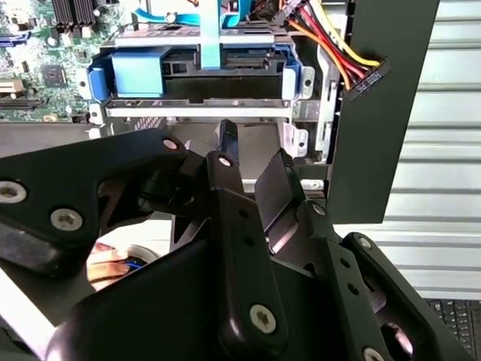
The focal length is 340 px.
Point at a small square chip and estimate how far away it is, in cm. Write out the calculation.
Location: (53, 72)
Endpoints: (53, 64), (56, 87)
Size in pixels = √((56 - 53)² + (87 - 64)²) = 23 px
Actual size ≈ 2.2 cm
Depth = focal length · actual size / size in pixels = 340 · 2.2 / 23 = 32.5 cm
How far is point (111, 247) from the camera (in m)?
0.466
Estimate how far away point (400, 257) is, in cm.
43.6
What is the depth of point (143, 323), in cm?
6.1
